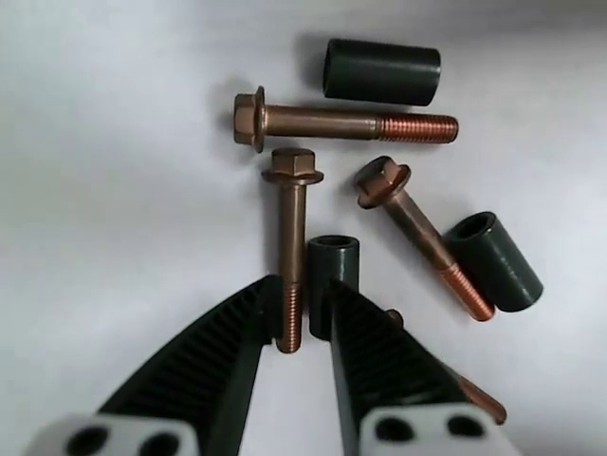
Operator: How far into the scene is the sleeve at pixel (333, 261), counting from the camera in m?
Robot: 0.143 m.
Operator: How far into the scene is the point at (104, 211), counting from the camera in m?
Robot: 0.148 m.
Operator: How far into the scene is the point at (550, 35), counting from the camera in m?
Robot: 0.149 m.
